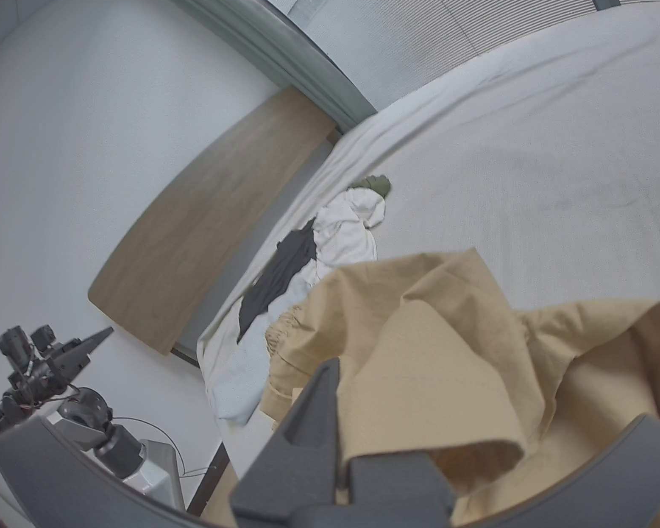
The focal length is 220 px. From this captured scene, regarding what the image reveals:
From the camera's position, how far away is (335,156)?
1010 millimetres

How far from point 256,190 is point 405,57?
1021mm

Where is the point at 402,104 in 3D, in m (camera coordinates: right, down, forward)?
(0.319, -0.705, 0.799)

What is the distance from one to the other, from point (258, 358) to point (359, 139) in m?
0.93

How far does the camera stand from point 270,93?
1.10m

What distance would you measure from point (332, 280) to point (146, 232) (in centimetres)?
86.6

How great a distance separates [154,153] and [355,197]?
954mm

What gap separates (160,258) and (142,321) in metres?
0.25

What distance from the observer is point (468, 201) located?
25.5cm

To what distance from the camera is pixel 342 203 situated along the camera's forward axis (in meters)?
0.45

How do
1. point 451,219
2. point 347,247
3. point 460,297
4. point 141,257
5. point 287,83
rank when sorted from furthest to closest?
1. point 287,83
2. point 141,257
3. point 347,247
4. point 451,219
5. point 460,297

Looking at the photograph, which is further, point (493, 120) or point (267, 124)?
point (267, 124)

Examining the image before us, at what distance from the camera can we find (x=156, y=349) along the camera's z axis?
2.244 ft

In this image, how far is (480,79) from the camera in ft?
1.35

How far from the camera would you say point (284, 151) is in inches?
40.86

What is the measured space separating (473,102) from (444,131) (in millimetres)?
120

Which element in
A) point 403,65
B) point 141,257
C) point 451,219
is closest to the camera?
point 451,219

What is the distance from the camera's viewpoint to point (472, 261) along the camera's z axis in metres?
0.12

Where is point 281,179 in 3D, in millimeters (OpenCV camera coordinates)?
(-243, -412, 1020)

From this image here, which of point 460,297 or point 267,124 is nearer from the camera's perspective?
point 460,297

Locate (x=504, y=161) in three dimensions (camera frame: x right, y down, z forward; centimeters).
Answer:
(24.5, -14.0, 23.4)

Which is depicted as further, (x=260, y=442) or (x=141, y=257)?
(x=141, y=257)

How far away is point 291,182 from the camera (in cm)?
110.6
